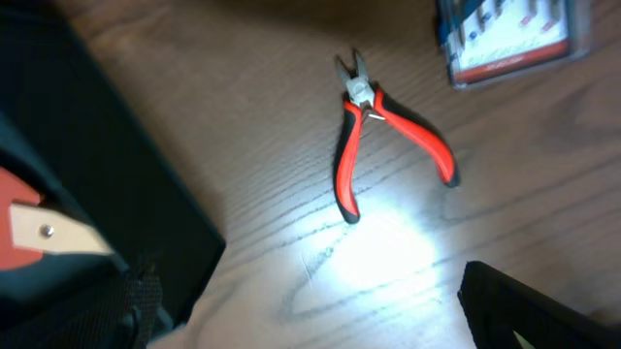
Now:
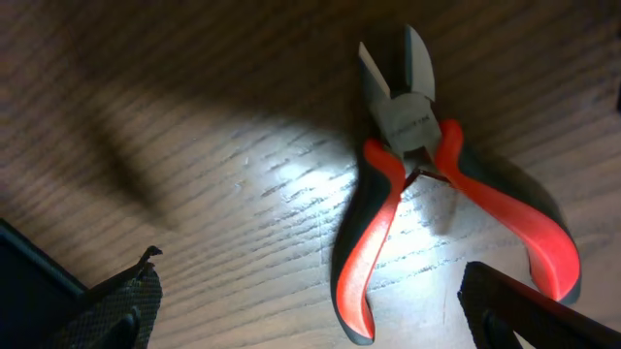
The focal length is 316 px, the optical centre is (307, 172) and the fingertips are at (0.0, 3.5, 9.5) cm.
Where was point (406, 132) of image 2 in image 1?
[359, 93]
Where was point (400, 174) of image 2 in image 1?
[358, 112]
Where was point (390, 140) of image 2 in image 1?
[353, 97]
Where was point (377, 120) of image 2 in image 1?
[347, 89]
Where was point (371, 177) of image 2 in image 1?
[346, 117]
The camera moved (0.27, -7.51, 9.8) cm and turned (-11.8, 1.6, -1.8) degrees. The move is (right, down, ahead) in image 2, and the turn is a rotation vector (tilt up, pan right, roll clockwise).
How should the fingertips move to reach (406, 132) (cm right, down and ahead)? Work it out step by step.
Match in image 1: (359, 93)
Lens distortion: small
Corrected for the turn = (359, 93) rotated by (11.8, -1.6, 1.8) degrees = (357, 21)
Parallax in y = 21 - 132 = -111 px
Pixels from centre = 21 - 172 = -151 px
Depth = (focal length · move down - pixels from centre · move ahead) / parallax = (316 · (-7.51) - (-151) · 9.8) / (-111) = (-2373.16 - (-1479.8)) / (-111) = -893.36 / (-111) = 8.0 cm
Right of the camera = (x - centre x) · depth / focal length = (406 - 307) · 8.0 / 316 = 2.5 cm
Down from the camera = (y - centre y) · depth / focal length = (132 - 172) · 8.0 / 316 = -1.0 cm
From the fingertips = (right, down, depth) - fingertips = (2.5, -1.0, 8.0) - (0.0, 3.5, 9.5) = (2.5, -4.5, -1.5) cm
Would closing now pinch that exact spot? no
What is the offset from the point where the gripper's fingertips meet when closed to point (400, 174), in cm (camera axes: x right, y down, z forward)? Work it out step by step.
Match in image 1: (358, 112)
Lens distortion: small
Corrected for the turn = (358, 112) rotated by (11.8, -1.6, 1.8) degrees = (355, 43)
Parallax in y = 43 - 174 = -131 px
Pixels from centre = 43 - 172 = -129 px
Depth = (focal length · move down - pixels from centre · move ahead) / parallax = (316 · (-7.51) - (-129) · 9.8) / (-131) = (-2373.16 - (-1264.2)) / (-131) = -1108.96 / (-131) = 8.5 cm
Right of the camera = (x - centre x) · depth / focal length = (400 - 307) · 8.5 / 316 = 2.5 cm
Down from the camera = (y - centre y) · depth / focal length = (174 - 172) · 8.5 / 316 = 0.1 cm
From the fingertips = (right, down, depth) - fingertips = (2.5, 0.1, 8.5) - (0.0, 3.5, 9.5) = (2.5, -3.4, -1.0) cm
Would closing now pinch that exact spot? no
